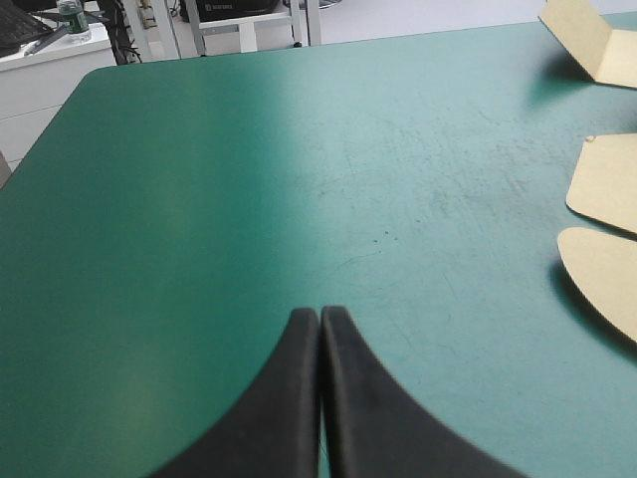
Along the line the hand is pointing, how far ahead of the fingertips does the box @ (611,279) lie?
approximately 200 mm

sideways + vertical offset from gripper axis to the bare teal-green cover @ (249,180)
left by 61 mm, then down by 65 mm

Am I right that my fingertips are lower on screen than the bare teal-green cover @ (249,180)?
yes

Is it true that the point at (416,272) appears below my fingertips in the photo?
no

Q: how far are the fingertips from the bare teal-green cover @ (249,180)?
approximately 362 mm

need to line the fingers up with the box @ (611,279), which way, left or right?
right

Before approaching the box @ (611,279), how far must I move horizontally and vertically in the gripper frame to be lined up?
right by 204 mm, then down by 90 mm

